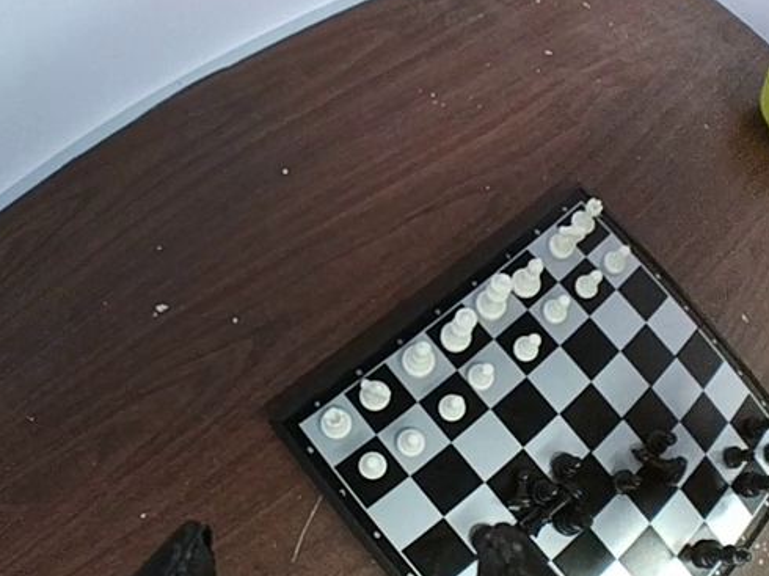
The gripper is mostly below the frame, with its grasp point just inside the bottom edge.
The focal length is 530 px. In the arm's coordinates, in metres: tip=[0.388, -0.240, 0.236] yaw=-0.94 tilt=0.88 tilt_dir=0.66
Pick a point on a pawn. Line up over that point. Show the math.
Pawn: pixel (586, 284)
Spot straight below the gripper: (357, 530)
Gap right in the image ~ 0.156 m
Gap up in the image ~ 0.149 m
Image right, in the arm's axes = (cos(yaw), sin(yaw)) = (cos(-0.94), sin(-0.94)) = (0.590, -0.808)
Image up, in the arm's axes = (-sin(yaw), cos(yaw)) = (0.808, 0.590)
Move = gap right * image right + gap up * image up = 0.156 * (0.590, -0.808) + 0.149 * (0.808, 0.590) = (0.212, -0.038) m
Goal = tip + move = (0.388, -0.240) + (0.212, -0.038) = (0.600, -0.278) m
Distance to move = sqrt(0.212**2 + (-0.038)**2) = 0.215 m
Lined up before the move (within 0.02 m)? 0.215 >= 0.02, so no
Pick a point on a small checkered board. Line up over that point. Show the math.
Small checkered board: pixel (634, 364)
Spot straight below the gripper: (357, 530)
Gap right in the image ~ 0.184 m
Gap up in the image ~ 0.093 m
Image right, in the arm's axes = (cos(yaw), sin(yaw)) = (cos(-0.94), sin(-0.94)) = (0.590, -0.808)
Image up, in the arm's axes = (-sin(yaw), cos(yaw)) = (0.808, 0.590)
Move = gap right * image right + gap up * image up = 0.184 * (0.590, -0.808) + 0.093 * (0.808, 0.590) = (0.184, -0.094) m
Goal = tip + move = (0.388, -0.240) + (0.184, -0.094) = (0.572, -0.334) m
Distance to move = sqrt(0.184**2 + (-0.094)**2) = 0.207 m
Lined up before the move (within 0.02 m)? 0.207 >= 0.02, so no
